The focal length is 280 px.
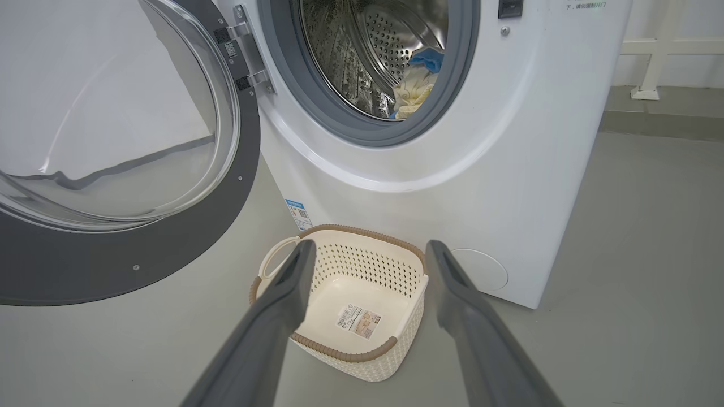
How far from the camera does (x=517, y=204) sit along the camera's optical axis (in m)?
0.357

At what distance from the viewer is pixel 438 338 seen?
47.1cm

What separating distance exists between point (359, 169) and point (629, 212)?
2.053ft

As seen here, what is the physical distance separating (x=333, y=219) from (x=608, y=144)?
879 mm

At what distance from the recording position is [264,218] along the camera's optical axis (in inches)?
34.25

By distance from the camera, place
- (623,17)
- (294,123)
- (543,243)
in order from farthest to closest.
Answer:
(294,123) → (543,243) → (623,17)

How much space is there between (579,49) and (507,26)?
6.8cm

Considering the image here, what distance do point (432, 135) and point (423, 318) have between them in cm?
32.7

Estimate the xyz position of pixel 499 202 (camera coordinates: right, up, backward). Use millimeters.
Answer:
(185, 0, -370)

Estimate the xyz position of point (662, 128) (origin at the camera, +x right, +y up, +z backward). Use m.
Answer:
(0.930, 0.229, -0.814)

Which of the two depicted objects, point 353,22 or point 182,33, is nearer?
point 182,33

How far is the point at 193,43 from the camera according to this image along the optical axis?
0.392 m

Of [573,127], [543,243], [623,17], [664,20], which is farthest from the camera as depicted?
[664,20]

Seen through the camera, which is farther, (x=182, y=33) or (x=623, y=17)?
(x=182, y=33)

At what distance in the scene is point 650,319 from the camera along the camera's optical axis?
424 millimetres

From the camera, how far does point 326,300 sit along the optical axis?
58.3cm

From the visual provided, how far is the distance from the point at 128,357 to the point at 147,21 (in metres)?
0.630

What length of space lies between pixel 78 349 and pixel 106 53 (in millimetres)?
661

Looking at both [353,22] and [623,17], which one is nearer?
[623,17]

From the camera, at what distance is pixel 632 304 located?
44.8 centimetres

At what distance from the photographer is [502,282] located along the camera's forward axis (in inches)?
18.02

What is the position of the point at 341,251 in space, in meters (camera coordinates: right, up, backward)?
(-0.042, -0.105, -0.590)

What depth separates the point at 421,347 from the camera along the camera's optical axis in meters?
0.464
